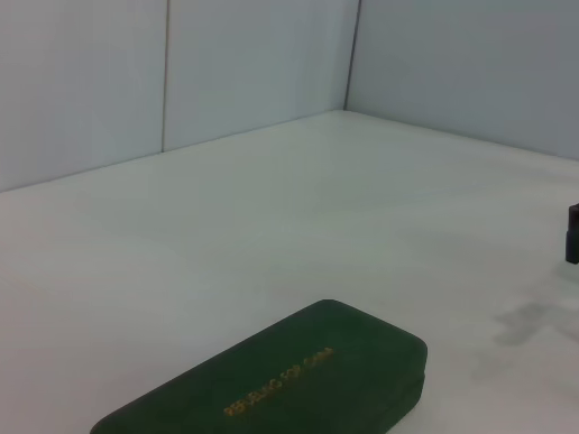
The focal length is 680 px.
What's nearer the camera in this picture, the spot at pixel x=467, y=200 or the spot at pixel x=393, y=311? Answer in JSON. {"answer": "spot at pixel x=393, y=311"}
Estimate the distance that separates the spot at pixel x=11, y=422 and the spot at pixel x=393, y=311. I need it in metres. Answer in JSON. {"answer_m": 0.233}
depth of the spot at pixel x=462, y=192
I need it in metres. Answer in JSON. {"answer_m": 0.686}
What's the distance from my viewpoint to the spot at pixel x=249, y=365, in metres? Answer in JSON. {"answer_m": 0.310}
